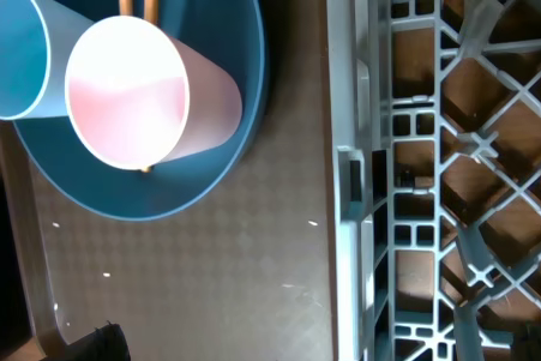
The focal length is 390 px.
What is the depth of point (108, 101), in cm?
22.2
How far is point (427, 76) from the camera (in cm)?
23.5
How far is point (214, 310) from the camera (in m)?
0.312
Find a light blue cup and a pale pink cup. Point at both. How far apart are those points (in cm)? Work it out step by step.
Light blue cup: pixel (19, 35), depth ≈ 24.2 cm
Pale pink cup: pixel (152, 100), depth ≈ 24.9 cm
Difference across the image ≈ 9.1 cm
Depth difference = 24.9 − 24.2 = 0.7 cm
Distance = √(difference across the image² + depth difference²) = √(9.1² + 0.7²) = 9.1 cm
